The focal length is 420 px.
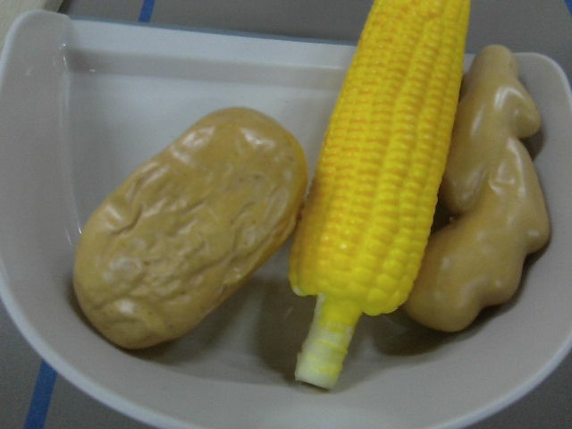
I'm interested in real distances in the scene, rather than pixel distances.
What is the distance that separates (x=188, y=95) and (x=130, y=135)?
0.037 meters

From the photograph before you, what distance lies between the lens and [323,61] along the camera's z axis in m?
0.225

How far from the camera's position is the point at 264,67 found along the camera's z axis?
22.2 centimetres

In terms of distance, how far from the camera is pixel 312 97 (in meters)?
0.227

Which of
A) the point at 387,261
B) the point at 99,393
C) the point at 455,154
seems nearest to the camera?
the point at 99,393

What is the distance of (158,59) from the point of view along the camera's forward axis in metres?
0.217

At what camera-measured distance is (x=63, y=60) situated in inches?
8.34

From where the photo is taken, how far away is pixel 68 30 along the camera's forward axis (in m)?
0.211

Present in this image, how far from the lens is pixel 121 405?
0.121 meters

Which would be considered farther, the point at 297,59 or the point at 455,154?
the point at 297,59

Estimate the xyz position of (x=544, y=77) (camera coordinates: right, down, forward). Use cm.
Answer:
(12.6, -6.8, 20.2)

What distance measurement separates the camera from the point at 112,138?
0.208 meters

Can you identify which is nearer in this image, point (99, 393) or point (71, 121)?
point (99, 393)

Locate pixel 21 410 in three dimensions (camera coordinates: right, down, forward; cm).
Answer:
(-13.1, 9.6, 20.4)

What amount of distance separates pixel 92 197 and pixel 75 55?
0.077 meters

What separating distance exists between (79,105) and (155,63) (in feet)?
0.147

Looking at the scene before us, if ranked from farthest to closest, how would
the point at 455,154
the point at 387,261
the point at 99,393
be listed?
the point at 455,154, the point at 387,261, the point at 99,393

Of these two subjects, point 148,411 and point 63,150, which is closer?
point 148,411

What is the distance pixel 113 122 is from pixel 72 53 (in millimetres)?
42

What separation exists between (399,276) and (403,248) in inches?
0.44

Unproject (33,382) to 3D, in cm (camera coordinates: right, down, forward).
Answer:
(-12.8, 8.4, 21.0)

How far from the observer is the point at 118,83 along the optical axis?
0.219 metres
